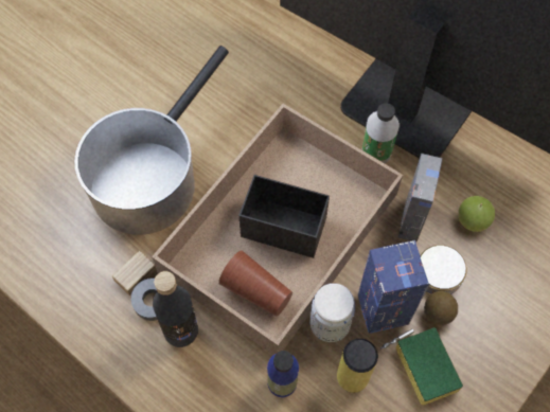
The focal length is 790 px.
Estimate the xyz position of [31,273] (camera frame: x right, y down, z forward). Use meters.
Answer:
(-0.431, 0.120, 1.398)

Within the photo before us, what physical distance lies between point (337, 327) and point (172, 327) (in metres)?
0.262

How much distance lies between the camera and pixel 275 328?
1.352 m

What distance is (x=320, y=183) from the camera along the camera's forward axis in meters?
1.477

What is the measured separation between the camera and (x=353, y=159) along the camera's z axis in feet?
4.784

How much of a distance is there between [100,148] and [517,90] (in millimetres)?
743

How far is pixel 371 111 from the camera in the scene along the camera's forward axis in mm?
1540

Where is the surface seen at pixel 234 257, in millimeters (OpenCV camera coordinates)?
(-68, 87, 1335)

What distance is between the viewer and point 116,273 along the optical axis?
4.496 feet

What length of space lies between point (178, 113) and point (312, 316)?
1.415 ft

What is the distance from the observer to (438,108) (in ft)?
5.066

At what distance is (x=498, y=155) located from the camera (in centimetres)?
151.0

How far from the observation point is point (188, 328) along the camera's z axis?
1.275 metres

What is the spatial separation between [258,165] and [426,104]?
35.4 cm

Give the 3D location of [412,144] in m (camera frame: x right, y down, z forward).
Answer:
(0.261, -0.117, 1.508)

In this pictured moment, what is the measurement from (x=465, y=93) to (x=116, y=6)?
0.756m

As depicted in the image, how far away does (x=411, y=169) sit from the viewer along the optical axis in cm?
149.5
